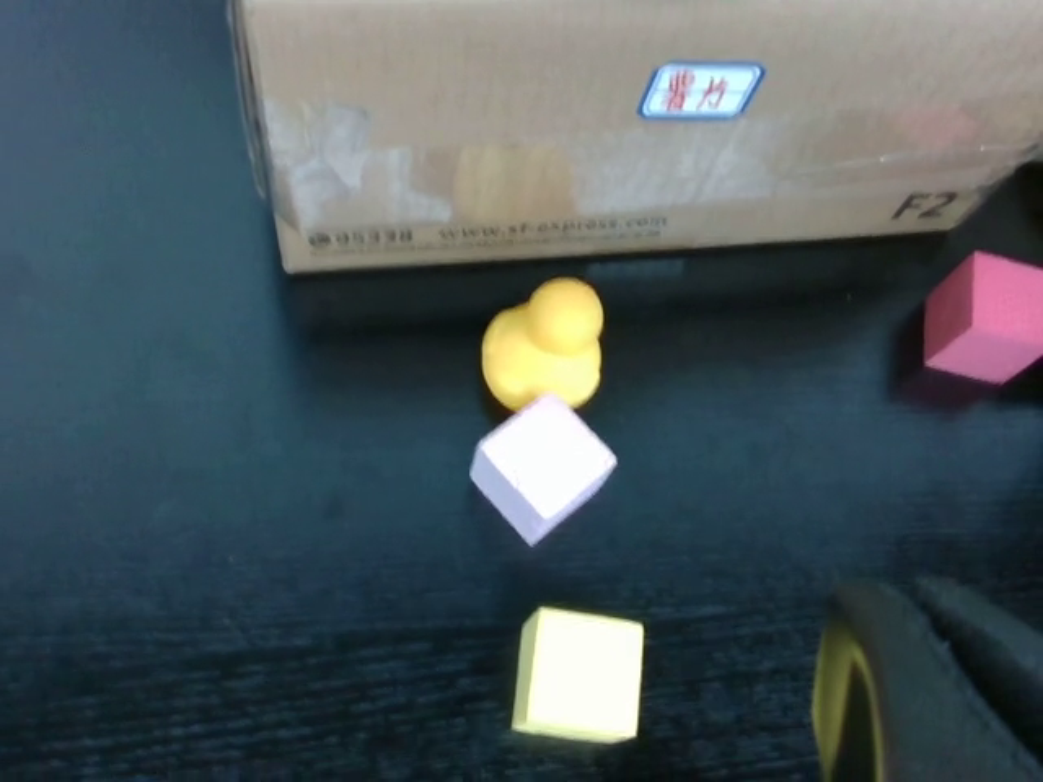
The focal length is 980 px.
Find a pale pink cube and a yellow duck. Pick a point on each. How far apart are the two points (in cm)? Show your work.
Pale pink cube: at (541, 466), depth ≈ 35.0 cm
Yellow duck: at (546, 342), depth ≈ 37.5 cm
Gap in the image plane ≈ 4.6 cm
Depth gap = 37.5 - 35.0 = 2.5 cm
Total distance = √(gap in the image plane² + depth gap²) = √(4.6² + 2.5²) = 5.2 cm
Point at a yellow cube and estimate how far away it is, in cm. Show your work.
Location: (579, 672)
Opposite edges: (573, 740), (586, 612)
Span in the image = √((586 - 573)² + (740 - 612)²) = 129 px
Physical span ≈ 4.1 cm
Depth = focal length × physical span / span in the image = 980 × 4.1 / 129 = 31.1 cm
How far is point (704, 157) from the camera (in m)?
0.367
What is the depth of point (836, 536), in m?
0.395
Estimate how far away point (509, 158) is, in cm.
34.7
